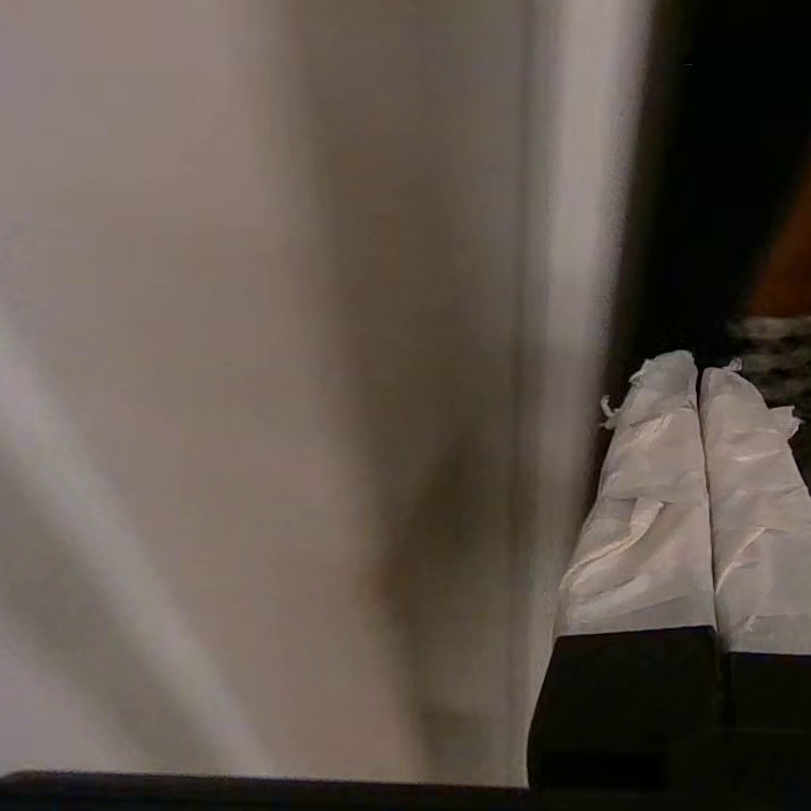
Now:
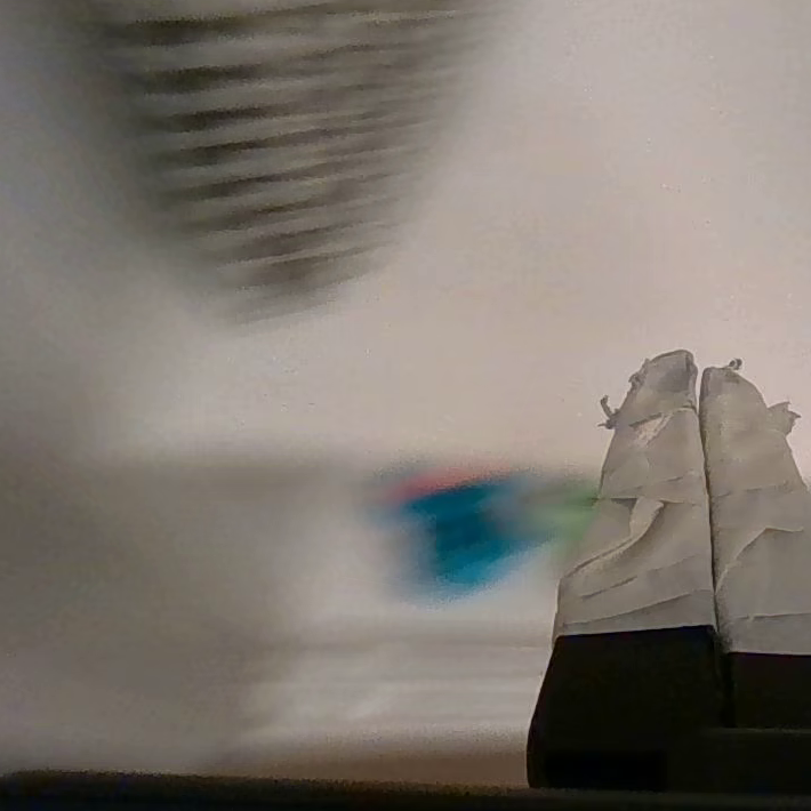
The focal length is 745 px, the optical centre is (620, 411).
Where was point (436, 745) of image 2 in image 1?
out of view
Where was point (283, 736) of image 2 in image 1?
out of view
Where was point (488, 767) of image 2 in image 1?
out of view
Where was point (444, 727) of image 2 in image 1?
out of view
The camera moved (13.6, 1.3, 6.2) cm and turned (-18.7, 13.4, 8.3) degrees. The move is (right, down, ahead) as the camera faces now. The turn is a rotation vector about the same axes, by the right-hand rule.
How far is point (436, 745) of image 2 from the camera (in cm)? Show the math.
In image 1: out of view, so can't triangulate
Depth: about 73.8 cm
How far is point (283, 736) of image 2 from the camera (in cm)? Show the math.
In image 1: out of view, so can't triangulate
Depth: about 70.0 cm
